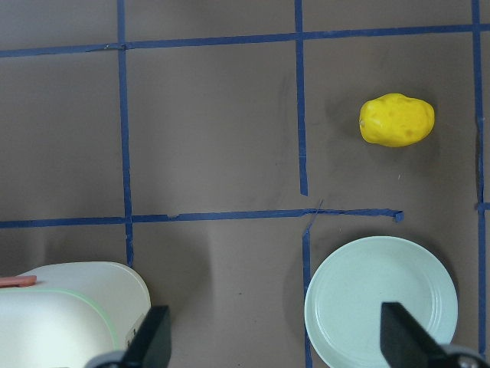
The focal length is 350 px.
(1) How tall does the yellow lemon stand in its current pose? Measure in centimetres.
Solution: Roughly 5.5 centimeters.
